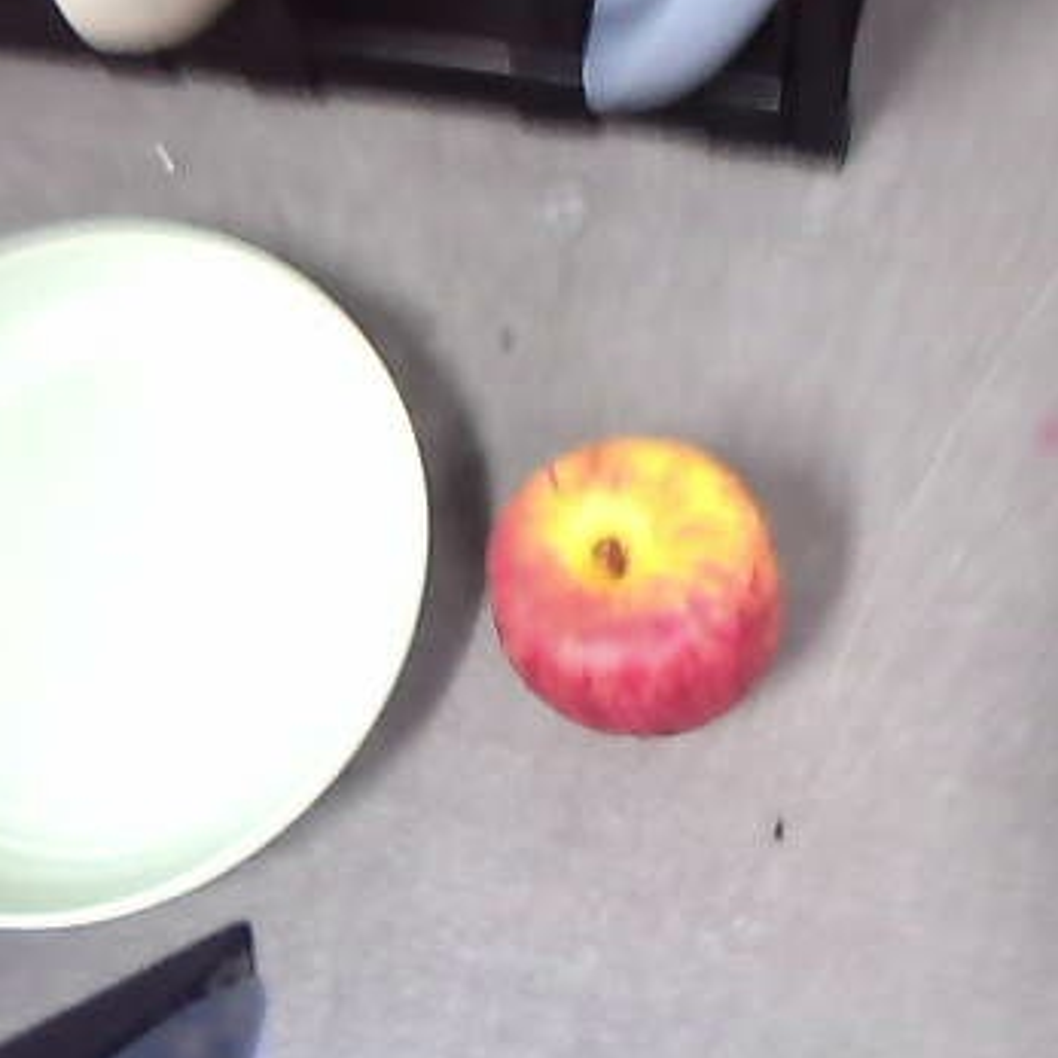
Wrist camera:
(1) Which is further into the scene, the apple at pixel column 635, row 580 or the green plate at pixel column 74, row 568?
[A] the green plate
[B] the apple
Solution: [A] the green plate
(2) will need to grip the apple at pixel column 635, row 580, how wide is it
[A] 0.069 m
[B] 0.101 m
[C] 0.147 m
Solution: [A] 0.069 m
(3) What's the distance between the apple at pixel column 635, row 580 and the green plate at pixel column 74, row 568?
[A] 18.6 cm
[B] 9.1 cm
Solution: [A] 18.6 cm
